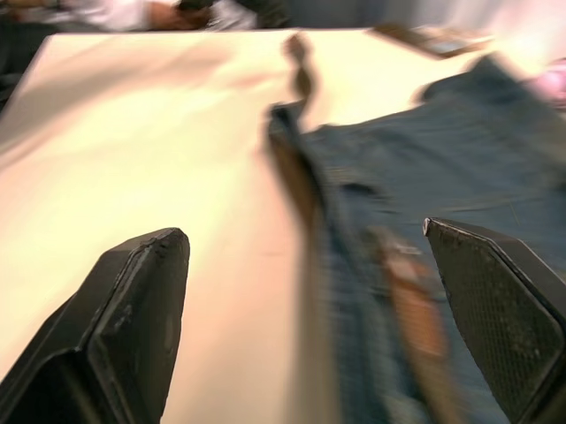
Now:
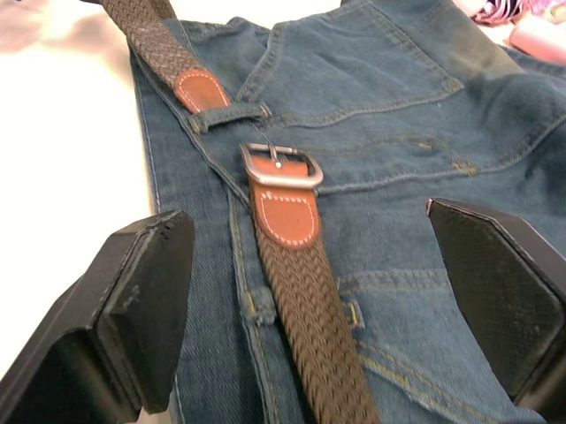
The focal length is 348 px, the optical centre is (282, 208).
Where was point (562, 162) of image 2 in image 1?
out of view
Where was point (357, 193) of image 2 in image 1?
hidden
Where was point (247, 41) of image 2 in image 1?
[338, 141]
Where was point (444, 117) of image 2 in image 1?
[535, 217]
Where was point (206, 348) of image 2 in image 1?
out of view
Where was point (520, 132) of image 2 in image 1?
out of view
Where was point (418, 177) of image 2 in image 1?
hidden
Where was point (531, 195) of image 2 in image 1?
out of view
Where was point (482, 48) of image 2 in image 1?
out of view
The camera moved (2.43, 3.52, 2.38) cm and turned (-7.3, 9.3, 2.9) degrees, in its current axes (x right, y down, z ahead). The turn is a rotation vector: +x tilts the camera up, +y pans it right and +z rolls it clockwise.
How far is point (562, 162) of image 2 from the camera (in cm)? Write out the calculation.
In image 1: out of view, so can't triangulate
Depth by eye: about 22.5 cm
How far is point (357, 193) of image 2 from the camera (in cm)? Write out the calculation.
In image 1: hidden, so can't triangulate
Depth by eye: about 19.7 cm
